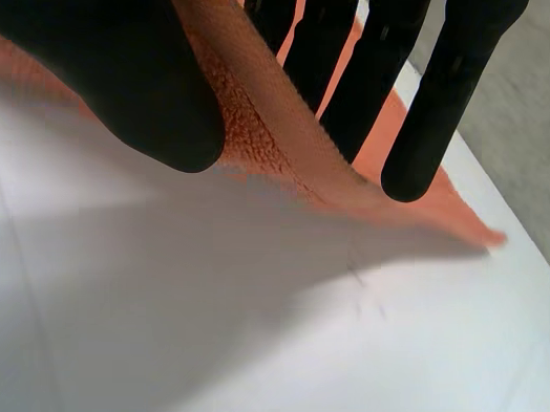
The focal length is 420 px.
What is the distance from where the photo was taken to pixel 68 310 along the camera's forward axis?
20.4 centimetres

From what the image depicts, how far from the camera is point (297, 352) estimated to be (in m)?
0.261

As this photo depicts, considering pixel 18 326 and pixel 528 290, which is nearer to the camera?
pixel 18 326

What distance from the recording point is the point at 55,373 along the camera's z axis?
190 mm

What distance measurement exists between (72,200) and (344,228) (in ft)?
0.652

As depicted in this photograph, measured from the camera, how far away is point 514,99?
50.2 centimetres

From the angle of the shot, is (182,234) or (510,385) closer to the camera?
(182,234)

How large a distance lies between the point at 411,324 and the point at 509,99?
0.345m

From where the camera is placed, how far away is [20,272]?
0.657ft

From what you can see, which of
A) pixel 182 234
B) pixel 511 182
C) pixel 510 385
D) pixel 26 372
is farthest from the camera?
pixel 511 182

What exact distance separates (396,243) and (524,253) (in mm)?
224

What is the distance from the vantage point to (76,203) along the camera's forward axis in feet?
0.749

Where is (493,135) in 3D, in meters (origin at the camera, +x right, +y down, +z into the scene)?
(0.281, -0.090, 0.524)

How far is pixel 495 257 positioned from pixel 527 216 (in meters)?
0.111

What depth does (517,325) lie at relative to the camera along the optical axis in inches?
15.93

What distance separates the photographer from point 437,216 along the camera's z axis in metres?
0.403

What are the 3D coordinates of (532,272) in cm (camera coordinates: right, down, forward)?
(29.4, 7.5, 47.1)

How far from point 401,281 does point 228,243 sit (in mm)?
159

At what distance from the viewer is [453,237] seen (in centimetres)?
40.8

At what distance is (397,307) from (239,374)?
146 millimetres

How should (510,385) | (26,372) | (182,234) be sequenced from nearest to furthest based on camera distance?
(26,372), (182,234), (510,385)

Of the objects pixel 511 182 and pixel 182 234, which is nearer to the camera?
pixel 182 234

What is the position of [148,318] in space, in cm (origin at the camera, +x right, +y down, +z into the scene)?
(-6.7, 6.0, 22.3)
